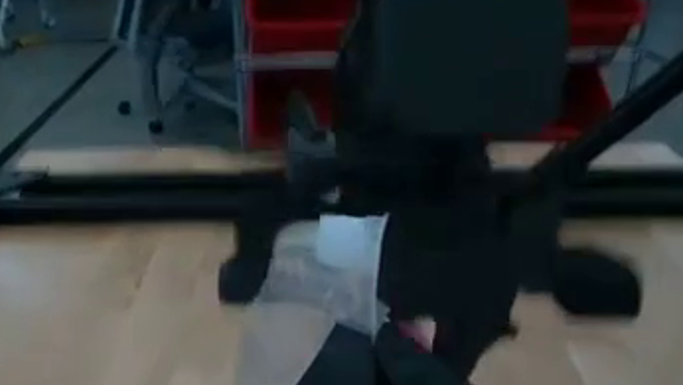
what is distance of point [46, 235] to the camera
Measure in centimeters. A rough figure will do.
55 centimeters
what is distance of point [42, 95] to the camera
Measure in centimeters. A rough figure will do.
347 centimeters
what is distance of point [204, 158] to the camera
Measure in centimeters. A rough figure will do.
70 centimeters
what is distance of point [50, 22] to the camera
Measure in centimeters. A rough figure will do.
467 centimeters
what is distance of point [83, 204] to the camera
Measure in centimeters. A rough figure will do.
57 centimeters
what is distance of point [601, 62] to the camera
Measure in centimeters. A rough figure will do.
197 centimeters
